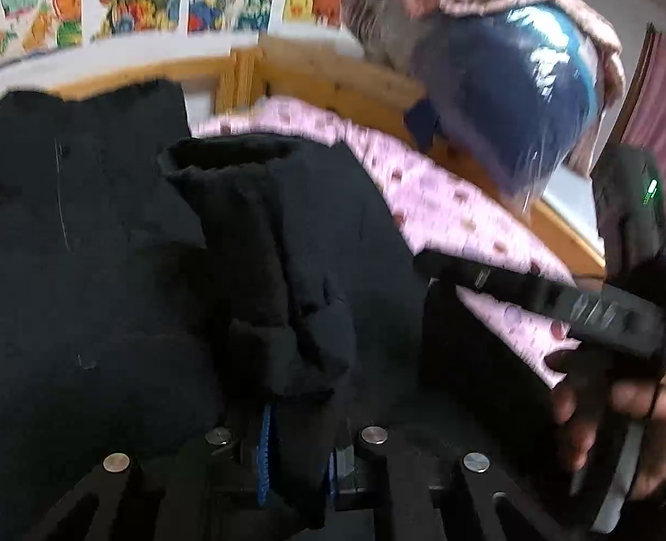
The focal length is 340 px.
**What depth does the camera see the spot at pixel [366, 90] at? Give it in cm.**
60.4 cm

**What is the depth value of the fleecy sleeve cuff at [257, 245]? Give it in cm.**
9.0 cm

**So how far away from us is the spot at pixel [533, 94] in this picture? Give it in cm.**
32.5 cm

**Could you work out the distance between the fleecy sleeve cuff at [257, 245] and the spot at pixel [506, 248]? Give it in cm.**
32.9 cm

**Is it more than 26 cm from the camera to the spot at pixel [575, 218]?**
yes

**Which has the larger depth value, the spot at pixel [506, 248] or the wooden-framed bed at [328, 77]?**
the wooden-framed bed at [328, 77]

